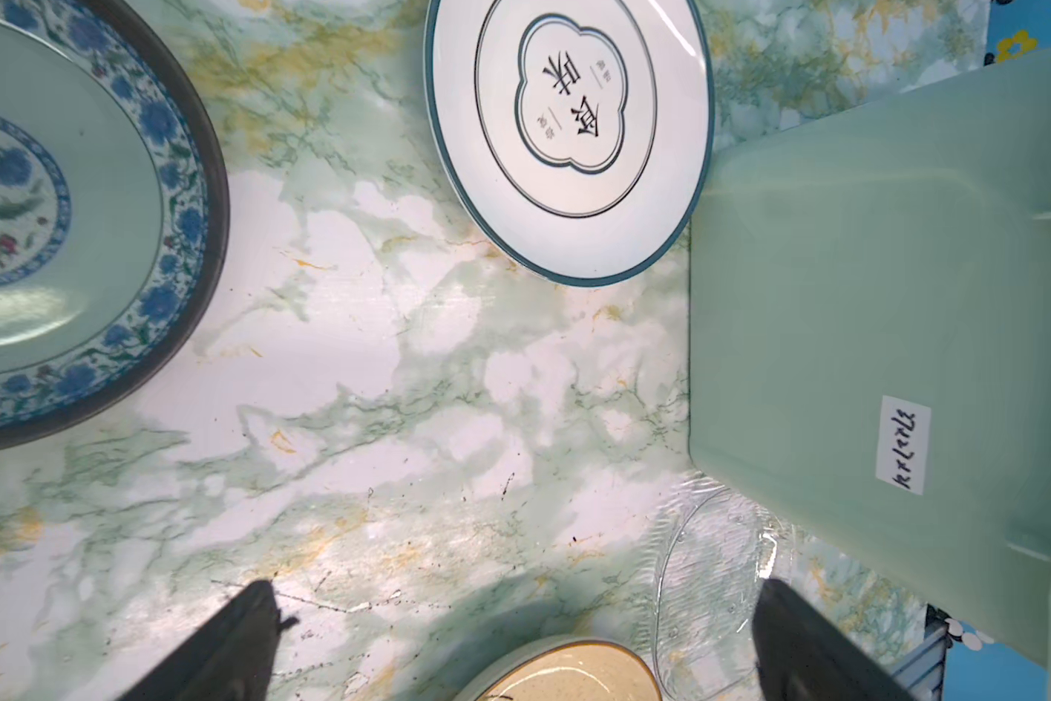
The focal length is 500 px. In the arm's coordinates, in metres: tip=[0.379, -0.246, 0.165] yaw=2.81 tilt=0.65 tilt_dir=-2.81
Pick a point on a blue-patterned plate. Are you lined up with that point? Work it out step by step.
Blue-patterned plate: at (0, 210)
Going straight down, the gripper lands at: (334, 414)
Error right in the image ≈ -0.103 m
Error up in the image ≈ 0.078 m
Image right, in the arm's axes = (cos(yaw), sin(yaw)) = (cos(2.81), sin(2.81)) = (-0.946, 0.326)
Image up, in the arm's axes = (-sin(yaw), cos(yaw)) = (-0.326, -0.946)
Move = error right × image right + error up × image up = -0.103 × (-0.946, 0.326) + 0.078 × (-0.326, -0.946) = (0.072, -0.107) m
Goal = tip + move = (0.379, -0.246) + (0.072, -0.107) = (0.451, -0.353) m
Distance to move = √(0.072² + (-0.107)²) = 0.129 m
Lined up (within 0.02 m)? 0.129 ≥ 0.02, so no
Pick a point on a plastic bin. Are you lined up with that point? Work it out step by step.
Plastic bin: at (935, 287)
Going straight down, the gripper lands at: (334, 414)
Error right in the image ≈ 0.207 m
Error up in the image ≈ 0.053 m
Image right, in the arm's axes = (cos(yaw), sin(yaw)) = (cos(2.81), sin(2.81)) = (-0.946, 0.326)
Image up, in the arm's axes = (-sin(yaw), cos(yaw)) = (-0.326, -0.946)
Move = error right × image right + error up × image up = 0.207 × (-0.946, 0.326) + 0.053 × (-0.326, -0.946) = (-0.213, 0.017) m
Goal = tip + move = (0.379, -0.246) + (-0.213, 0.017) = (0.166, -0.229) m
Distance to move = √((-0.213)² + 0.017²) = 0.214 m
Lined up (within 0.02 m)? 0.214 ≥ 0.02, so no
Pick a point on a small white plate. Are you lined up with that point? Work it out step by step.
Small white plate: at (564, 56)
Going straight down, the gripper lands at: (334, 414)
Error right in the image ≈ 0.120 m
Error up in the image ≈ 0.166 m
Image right, in the arm's axes = (cos(yaw), sin(yaw)) = (cos(2.81), sin(2.81)) = (-0.946, 0.326)
Image up, in the arm's axes = (-sin(yaw), cos(yaw)) = (-0.326, -0.946)
Move = error right × image right + error up × image up = 0.120 × (-0.946, 0.326) + 0.166 × (-0.326, -0.946) = (-0.168, -0.118) m
Goal = tip + move = (0.379, -0.246) + (-0.168, -0.118) = (0.211, -0.364) m
Distance to move = √((-0.168)² + (-0.118)²) = 0.205 m
Lined up (within 0.02 m)? 0.205 ≥ 0.02, so no
